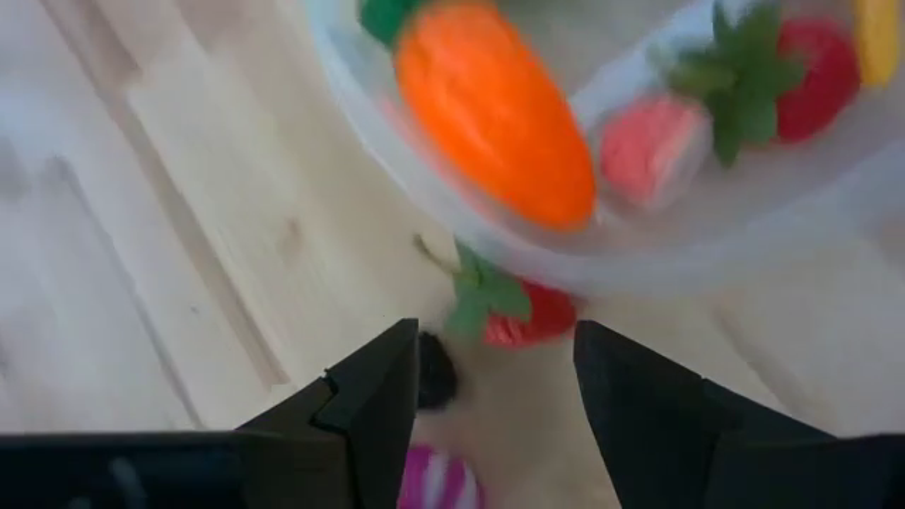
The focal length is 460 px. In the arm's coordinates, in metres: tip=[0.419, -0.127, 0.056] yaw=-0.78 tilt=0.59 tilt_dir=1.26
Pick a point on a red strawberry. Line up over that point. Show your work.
Red strawberry: pixel (523, 314)
Where the gripper would land: (512, 338)
Error right in the image ≈ 0.004 m
Error up in the image ≈ 0.006 m
Image right, in the arm's axes = (cos(yaw), sin(yaw)) = (cos(-0.78), sin(-0.78)) = (0.711, -0.703)
Image up, in the arm's axes = (-sin(yaw), cos(yaw)) = (0.703, 0.711)
Move = error right × image right + error up × image up = 0.004 × (0.711, -0.703) + 0.006 × (0.703, 0.711) = (0.007, 0.001) m
New position = tip + move = (0.419, -0.127) + (0.007, 0.001) = (0.426, -0.126) m
Length of the move = √(0.007² + 0.001²) = 0.007 m
Lined up already (within 0.02 m)? 0.007 < 0.02, so yes
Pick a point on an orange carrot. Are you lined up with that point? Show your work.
Orange carrot: pixel (494, 115)
Where the gripper would land: (512, 338)
Error right in the image ≈ 0.001 m
Error up in the image ≈ 0.056 m
Image right, in the arm's axes = (cos(yaw), sin(yaw)) = (cos(-0.78), sin(-0.78)) = (0.711, -0.703)
Image up, in the arm's axes = (-sin(yaw), cos(yaw)) = (0.703, 0.711)
Move = error right × image right + error up × image up = 0.001 × (0.711, -0.703) + 0.056 × (0.703, 0.711) = (0.040, 0.039) m
New position = tip + move = (0.419, -0.127) + (0.040, 0.039) = (0.459, -0.088) m
Length of the move = √(0.040² + 0.039²) = 0.056 m
Lined up (within 0.02 m)? 0.056 ≥ 0.02, so no
